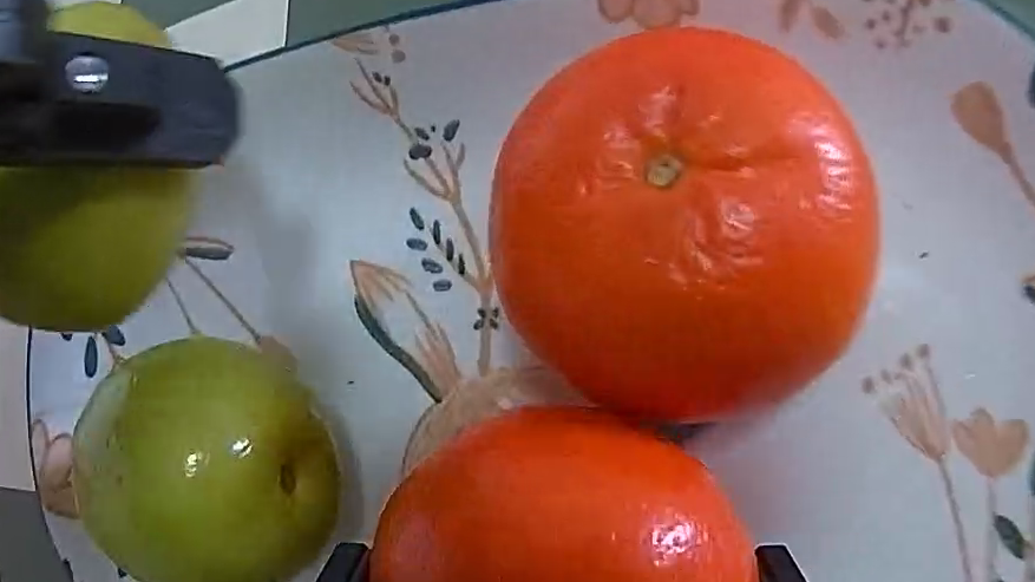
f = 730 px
Horizontally in the photo, is the path from the patterned oval plate at (x=974, y=488) to the orange at (x=685, y=195) to the right or to the left?
left
As the camera sees it, how much left or right, up or down, and forward or back does the patterned oval plate at (x=974, y=488) need to travel to get to the green apple at (x=207, y=472)? Use inches. Count left and down and forward as positive.
[+5.8, -0.2, +0.0]
Would a 1 inch gap between the fingers be wide enough for the orange at (x=685, y=195)?
no
From the orange at (x=685, y=195), is the green apple down or up in the frame?
down
